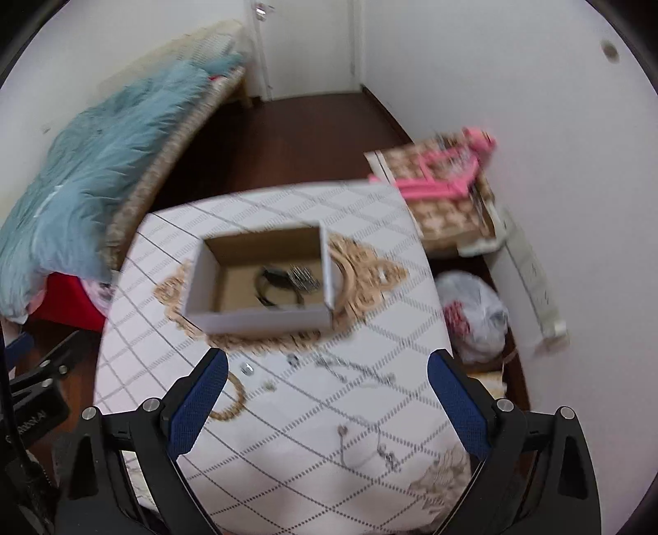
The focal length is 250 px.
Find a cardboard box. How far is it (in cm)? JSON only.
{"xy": [220, 299], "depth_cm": 35.2}
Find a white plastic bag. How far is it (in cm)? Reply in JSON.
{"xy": [476, 316], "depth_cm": 58.9}
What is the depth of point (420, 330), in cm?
31.6
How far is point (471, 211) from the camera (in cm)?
73.1
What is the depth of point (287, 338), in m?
0.320
